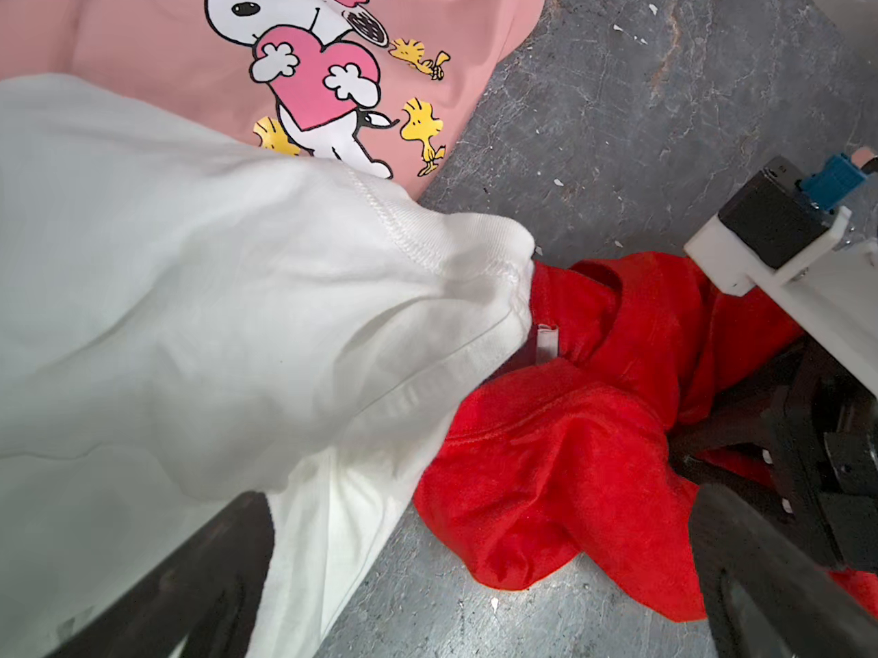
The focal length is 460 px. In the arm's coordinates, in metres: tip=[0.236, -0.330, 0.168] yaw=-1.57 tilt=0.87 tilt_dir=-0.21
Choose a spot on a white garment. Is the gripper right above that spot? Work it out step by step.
White garment: at (113, 297)
Spot straight below the gripper: (411, 492)
Gap right in the picture ≈ -0.105 m
Gap up in the picture ≈ 0.058 m
Picture right, in the arm's axes = (cos(yaw), sin(yaw)) = (cos(-1.57), sin(-1.57)) = (0.001, -1.000)
Picture up, in the arm's axes = (-sin(yaw), cos(yaw)) = (1.000, 0.001)
Move = gap right * picture right + gap up * picture up = -0.105 * (0.001, -1.000) + 0.058 * (1.000, 0.001) = (0.058, 0.105) m
Goal = tip + move = (0.236, -0.330) + (0.058, 0.105) = (0.294, -0.225) m
Distance to move = sqrt(0.058^2 + 0.105^2) = 0.120 m
Lined up (within 0.02 m)? 0.120 >= 0.02, so no
